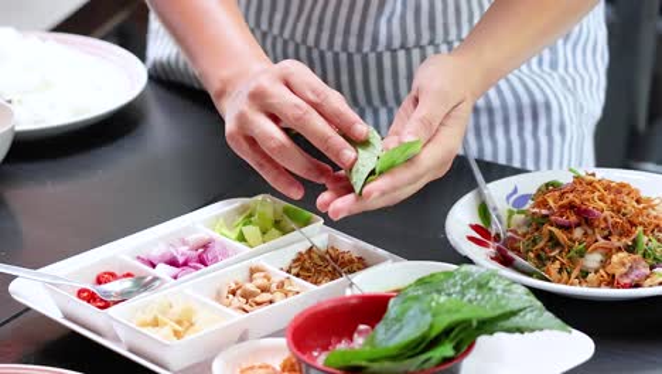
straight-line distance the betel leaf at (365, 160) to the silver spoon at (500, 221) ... 0.7 ft.
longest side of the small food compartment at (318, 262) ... 0.4 ft.
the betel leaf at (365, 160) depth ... 5.6 ft.
